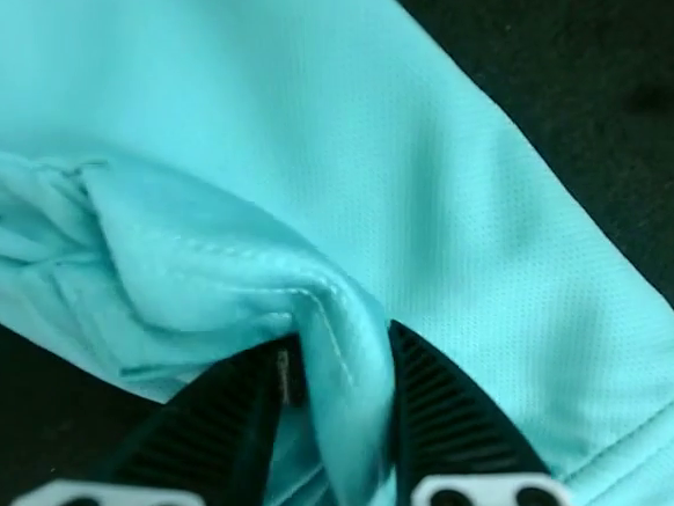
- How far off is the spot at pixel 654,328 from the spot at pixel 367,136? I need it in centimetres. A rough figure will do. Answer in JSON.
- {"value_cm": 8}
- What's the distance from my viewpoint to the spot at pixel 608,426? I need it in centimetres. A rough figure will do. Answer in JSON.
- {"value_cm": 14}
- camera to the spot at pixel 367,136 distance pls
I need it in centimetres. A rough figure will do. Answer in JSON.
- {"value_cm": 12}
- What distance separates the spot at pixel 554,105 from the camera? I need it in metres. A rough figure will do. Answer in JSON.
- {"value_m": 0.13}
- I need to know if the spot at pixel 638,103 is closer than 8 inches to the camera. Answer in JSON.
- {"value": true}
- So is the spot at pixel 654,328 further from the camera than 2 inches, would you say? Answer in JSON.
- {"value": true}
